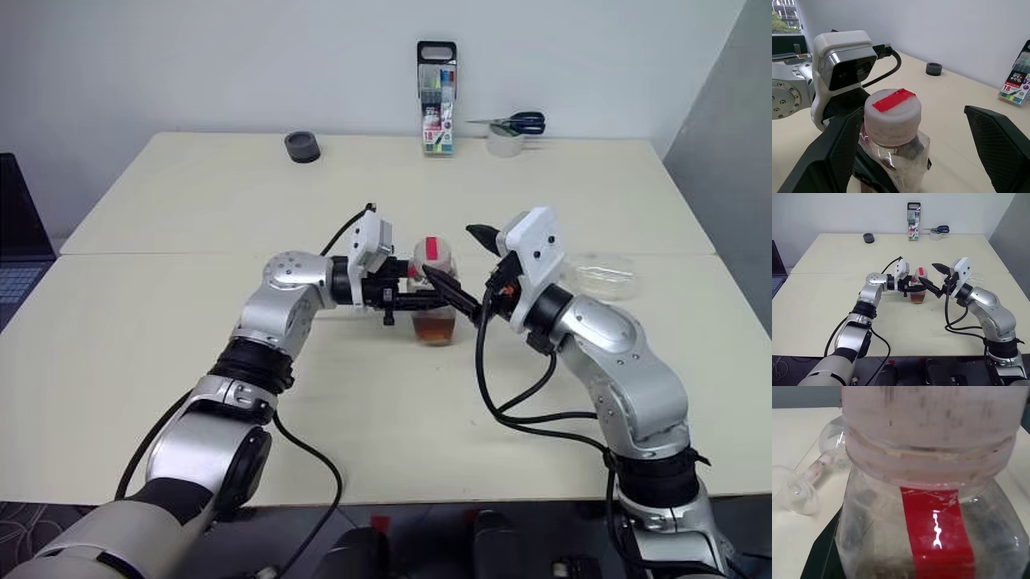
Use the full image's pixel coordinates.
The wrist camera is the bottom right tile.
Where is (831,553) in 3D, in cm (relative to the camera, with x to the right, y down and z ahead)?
(-2.0, 2.0, 6.4)

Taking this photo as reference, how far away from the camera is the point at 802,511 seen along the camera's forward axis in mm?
271

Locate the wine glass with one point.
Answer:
[809, 480]

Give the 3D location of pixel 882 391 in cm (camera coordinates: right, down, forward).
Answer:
(-0.5, -2.6, 6.3)

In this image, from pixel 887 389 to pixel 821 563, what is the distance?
51 mm

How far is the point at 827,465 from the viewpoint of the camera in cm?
32.5

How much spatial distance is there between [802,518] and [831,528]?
8.46 inches

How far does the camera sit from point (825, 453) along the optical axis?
1.067 feet

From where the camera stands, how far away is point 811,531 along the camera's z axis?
249 millimetres

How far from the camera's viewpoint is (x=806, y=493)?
0.878 feet

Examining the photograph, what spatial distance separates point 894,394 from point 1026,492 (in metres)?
0.277

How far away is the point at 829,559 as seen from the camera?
6.2 cm

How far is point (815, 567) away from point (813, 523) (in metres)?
0.212

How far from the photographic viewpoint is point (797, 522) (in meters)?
0.259

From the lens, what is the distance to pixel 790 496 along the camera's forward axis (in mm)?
272
